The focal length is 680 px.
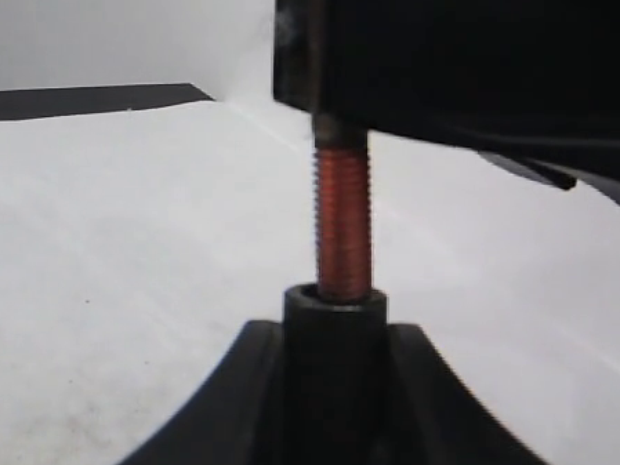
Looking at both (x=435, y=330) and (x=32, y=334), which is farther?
(x=435, y=330)

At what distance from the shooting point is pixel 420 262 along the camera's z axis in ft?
2.258

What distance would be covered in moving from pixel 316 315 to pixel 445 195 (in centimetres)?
61.7

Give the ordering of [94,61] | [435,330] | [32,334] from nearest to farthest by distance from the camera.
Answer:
[32,334] → [435,330] → [94,61]

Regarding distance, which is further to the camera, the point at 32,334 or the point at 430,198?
the point at 430,198

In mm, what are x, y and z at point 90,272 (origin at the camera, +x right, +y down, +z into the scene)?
(-150, 27, 475)

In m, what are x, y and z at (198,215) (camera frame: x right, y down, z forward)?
(-0.097, -0.015, 0.595)

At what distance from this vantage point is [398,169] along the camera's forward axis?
721mm

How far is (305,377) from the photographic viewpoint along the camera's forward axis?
106 millimetres

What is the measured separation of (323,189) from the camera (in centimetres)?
10.6

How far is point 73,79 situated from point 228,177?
37.9 cm

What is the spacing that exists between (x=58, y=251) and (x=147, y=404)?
143 mm

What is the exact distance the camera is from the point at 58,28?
91.2cm

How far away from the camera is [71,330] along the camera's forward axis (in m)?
0.422

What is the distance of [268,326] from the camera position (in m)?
0.116

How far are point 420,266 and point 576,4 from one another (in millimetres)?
592

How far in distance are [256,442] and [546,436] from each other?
49.5cm

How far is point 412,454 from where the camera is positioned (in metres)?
0.090

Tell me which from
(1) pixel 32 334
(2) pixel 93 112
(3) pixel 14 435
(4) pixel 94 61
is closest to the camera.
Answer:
(3) pixel 14 435

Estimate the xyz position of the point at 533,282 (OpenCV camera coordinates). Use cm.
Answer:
(22.4, 5.0, 68.5)

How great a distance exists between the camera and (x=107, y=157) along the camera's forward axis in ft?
2.020

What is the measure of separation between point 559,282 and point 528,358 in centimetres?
9.8

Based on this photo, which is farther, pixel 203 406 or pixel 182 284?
pixel 182 284
